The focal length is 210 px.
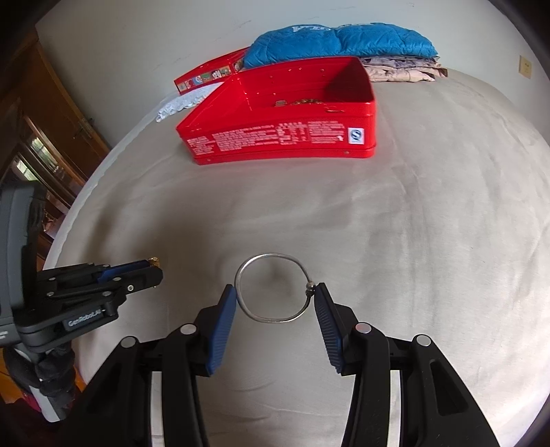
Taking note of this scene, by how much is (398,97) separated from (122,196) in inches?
21.29

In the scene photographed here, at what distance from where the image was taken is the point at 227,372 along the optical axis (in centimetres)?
13.3

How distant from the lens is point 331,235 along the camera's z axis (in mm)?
171

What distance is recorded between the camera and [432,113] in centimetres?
22.6

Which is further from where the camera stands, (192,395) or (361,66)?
(361,66)

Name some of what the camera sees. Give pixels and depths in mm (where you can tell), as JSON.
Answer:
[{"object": "open red rectangular tin box", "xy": [282, 138], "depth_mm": 215}, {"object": "thin silver wire bangle", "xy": [272, 288]}]

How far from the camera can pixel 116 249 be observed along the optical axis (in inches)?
9.73

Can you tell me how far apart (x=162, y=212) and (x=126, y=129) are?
4.267 ft

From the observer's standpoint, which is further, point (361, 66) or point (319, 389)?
point (361, 66)

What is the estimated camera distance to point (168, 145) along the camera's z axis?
0.374 metres

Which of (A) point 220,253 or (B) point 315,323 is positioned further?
(A) point 220,253

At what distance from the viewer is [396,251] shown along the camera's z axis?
0.147 meters

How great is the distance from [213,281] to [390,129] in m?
0.279

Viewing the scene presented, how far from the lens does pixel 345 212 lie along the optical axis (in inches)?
7.02

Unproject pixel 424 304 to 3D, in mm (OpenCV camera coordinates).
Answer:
(109, 51, 120)

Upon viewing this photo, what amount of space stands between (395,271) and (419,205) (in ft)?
0.237

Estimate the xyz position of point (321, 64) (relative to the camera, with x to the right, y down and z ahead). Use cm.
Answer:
(8.6, -31.3, 29.0)

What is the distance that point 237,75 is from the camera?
339 millimetres
